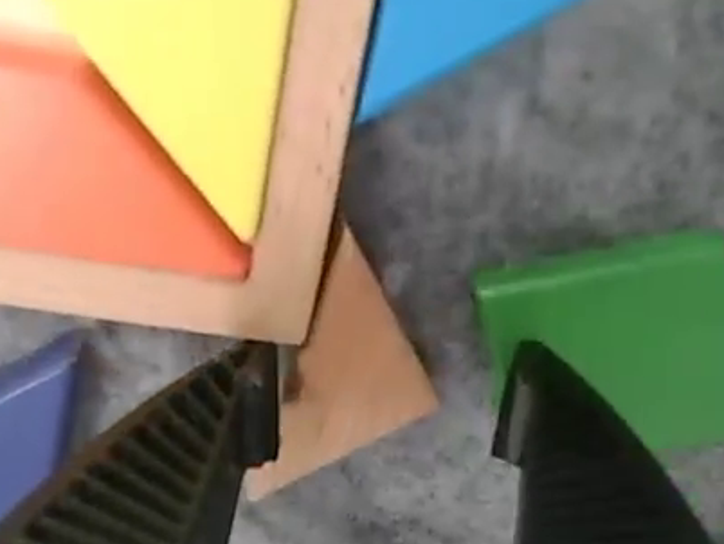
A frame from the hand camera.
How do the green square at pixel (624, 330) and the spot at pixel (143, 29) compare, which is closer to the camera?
the spot at pixel (143, 29)

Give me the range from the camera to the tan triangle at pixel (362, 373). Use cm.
12.0 cm

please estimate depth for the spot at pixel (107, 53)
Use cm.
9.2 cm

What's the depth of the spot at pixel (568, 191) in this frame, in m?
0.111 m

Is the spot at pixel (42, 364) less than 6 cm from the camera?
no

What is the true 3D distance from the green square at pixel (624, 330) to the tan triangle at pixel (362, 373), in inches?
1.5 in

